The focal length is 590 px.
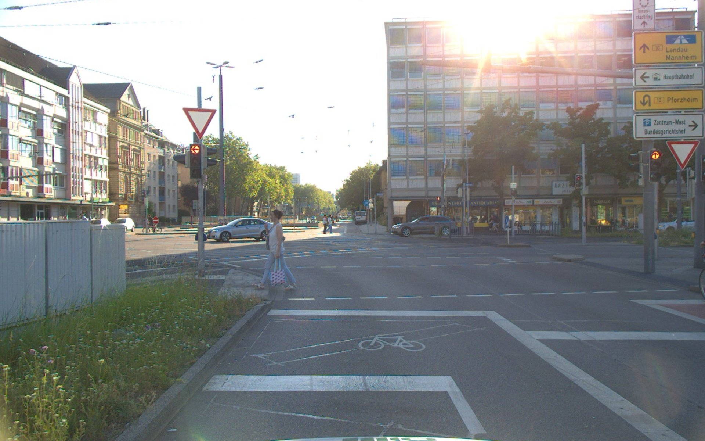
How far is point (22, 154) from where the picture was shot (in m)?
62.8

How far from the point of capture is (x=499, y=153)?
53.3m

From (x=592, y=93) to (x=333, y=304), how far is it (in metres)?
53.4

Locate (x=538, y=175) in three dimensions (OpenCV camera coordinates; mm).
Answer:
(17437, -3803, 57306)

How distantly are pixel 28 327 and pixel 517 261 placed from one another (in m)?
15.4

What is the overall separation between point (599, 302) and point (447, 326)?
13.0 ft

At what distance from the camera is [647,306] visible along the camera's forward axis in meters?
10.2

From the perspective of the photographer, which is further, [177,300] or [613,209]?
[613,209]

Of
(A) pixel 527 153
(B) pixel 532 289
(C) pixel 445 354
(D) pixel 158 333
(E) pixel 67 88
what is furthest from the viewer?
(E) pixel 67 88

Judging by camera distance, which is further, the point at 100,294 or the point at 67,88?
the point at 67,88

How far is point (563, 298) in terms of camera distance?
36.1 feet

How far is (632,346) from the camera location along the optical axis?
7085mm

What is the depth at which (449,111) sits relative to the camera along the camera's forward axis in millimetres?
57896

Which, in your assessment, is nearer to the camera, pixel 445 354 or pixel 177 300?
pixel 445 354

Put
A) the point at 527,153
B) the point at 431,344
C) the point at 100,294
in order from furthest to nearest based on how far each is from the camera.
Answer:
1. the point at 527,153
2. the point at 100,294
3. the point at 431,344

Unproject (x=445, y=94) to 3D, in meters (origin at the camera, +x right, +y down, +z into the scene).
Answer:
(8.49, -11.41, 57.88)

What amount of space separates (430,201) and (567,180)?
1286 centimetres

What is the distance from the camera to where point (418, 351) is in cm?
674

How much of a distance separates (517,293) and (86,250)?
7.94m

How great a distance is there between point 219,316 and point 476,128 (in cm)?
4698

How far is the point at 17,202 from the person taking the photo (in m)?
60.1

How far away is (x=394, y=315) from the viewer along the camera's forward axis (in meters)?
9.08

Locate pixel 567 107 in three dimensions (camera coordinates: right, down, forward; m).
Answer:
(18.76, -9.35, 53.03)
